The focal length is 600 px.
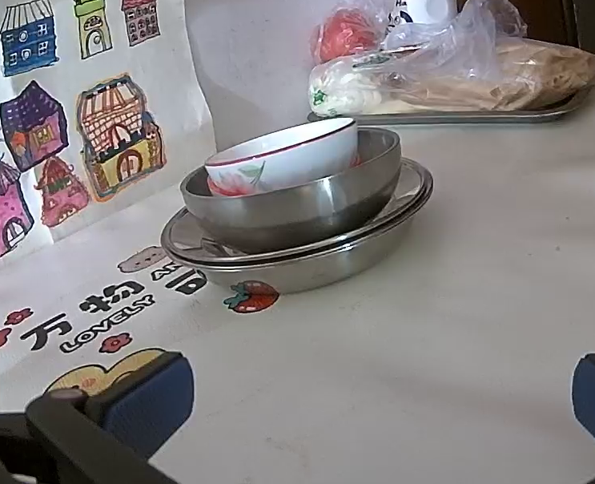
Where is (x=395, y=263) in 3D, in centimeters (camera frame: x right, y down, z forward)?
(5.5, 1.2, 33.0)

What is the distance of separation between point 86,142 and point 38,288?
0.163 m

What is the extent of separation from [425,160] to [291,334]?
0.805ft

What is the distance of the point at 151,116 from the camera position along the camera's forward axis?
56.6 centimetres

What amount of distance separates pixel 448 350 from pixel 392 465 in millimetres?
69

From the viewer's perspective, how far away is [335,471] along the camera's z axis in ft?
0.660

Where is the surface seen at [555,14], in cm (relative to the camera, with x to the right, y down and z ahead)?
(39.7, -35.9, 81.5)

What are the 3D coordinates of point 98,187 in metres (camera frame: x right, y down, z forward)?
(-0.189, -0.050, 0.538)

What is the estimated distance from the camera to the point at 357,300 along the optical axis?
11.98 inches

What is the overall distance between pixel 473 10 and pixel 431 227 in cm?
34.4

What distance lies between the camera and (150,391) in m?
0.104

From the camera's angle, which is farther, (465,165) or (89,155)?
(89,155)

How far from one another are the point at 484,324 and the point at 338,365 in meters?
0.068

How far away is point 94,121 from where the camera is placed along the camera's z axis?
528mm

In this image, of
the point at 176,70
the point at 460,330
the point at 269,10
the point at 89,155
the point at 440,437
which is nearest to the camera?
the point at 440,437

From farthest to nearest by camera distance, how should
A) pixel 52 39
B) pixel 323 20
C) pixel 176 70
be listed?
1. pixel 323 20
2. pixel 176 70
3. pixel 52 39

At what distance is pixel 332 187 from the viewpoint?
30.2 cm

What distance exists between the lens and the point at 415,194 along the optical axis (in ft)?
1.073

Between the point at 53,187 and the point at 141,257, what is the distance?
14.1 cm

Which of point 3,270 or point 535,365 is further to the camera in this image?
point 3,270

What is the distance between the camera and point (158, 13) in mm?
554

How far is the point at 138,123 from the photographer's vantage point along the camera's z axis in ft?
1.829

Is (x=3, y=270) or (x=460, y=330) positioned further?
(x=3, y=270)
